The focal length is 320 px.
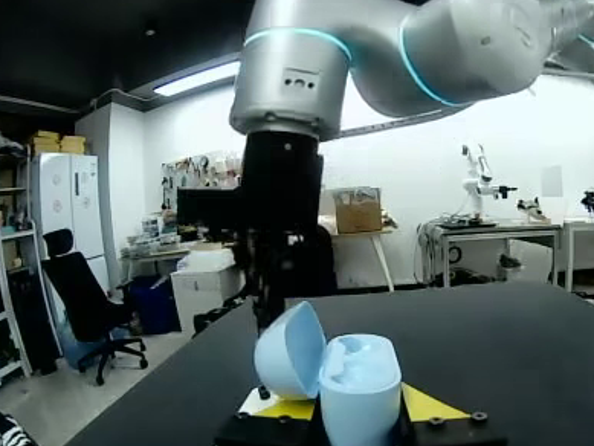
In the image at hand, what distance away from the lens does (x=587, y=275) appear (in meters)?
2.40

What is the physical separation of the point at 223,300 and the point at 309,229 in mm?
2061

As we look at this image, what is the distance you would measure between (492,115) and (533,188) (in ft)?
2.76

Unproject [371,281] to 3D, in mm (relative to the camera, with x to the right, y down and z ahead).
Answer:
(733, 578, 3078)

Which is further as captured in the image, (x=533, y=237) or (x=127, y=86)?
(x=127, y=86)

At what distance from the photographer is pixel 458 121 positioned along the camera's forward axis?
2751 mm

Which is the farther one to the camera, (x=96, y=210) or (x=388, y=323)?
(x=96, y=210)

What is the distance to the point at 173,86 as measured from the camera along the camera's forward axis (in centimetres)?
307.0

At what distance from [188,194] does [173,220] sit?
358.5 cm

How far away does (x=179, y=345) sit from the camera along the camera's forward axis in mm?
2454

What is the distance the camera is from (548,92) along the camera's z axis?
243.7cm

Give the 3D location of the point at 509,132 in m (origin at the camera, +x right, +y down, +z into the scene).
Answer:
(2.008, -0.977, 2.584)

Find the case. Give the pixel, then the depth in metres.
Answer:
(342,376), 0.088 metres

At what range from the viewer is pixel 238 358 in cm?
41.1

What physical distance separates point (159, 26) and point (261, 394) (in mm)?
3915

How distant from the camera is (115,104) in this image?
324.7 centimetres

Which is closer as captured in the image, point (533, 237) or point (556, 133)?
point (533, 237)

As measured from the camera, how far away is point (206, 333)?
1.729 feet
